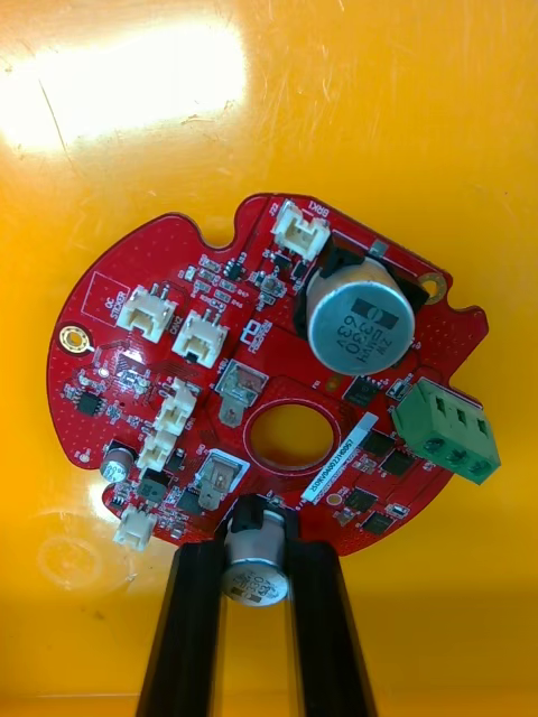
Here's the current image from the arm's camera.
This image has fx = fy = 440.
The surface at [42, 672] — depth?
14.5 cm
Estimate how far from the lens the round red circuit board at pixel [257, 381] is.
10.0 cm
please estimate depth for the surface at [383, 33]
8.3 cm
Check whether the distance from the camera to the surface at [266, 681] is below 8 cm.
No
Calculate the distance from the surface at [129, 655] to the surface at [141, 340].
11.2 cm
Give me the direct distance from the round red circuit board at pixel [257, 381] to the surface at [383, 33].
7.4 cm
How far is the surface at [83, 309] from where the picture was taken?
9.3 cm
How far does the camera sit from the surface at [129, 655]?
14.1 cm
